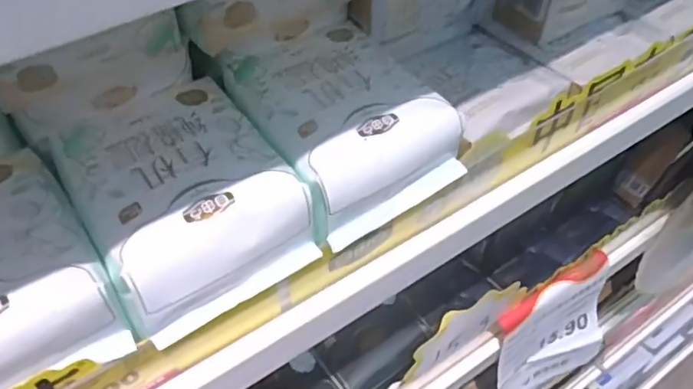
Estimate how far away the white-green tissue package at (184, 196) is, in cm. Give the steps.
Edge pixels: (141, 99), (242, 300)
Actual size: about 11.2 cm
Size in pixels = sqrt((242 - 141)^2 + (300 - 99)^2) = 225 px
Focal length: about 600 px
Depth = focal length * actual size / size in pixels = 600 * 11.2 / 225 = 29.9 cm
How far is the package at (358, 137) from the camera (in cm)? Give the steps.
Edge pixels: (290, 41), (397, 216)
Actual size: about 11.6 cm
Size in pixels = sqrt((397 - 290)^2 + (216 - 41)^2) = 205 px
Depth = focal length * actual size / size in pixels = 600 * 11.6 / 205 = 34.0 cm
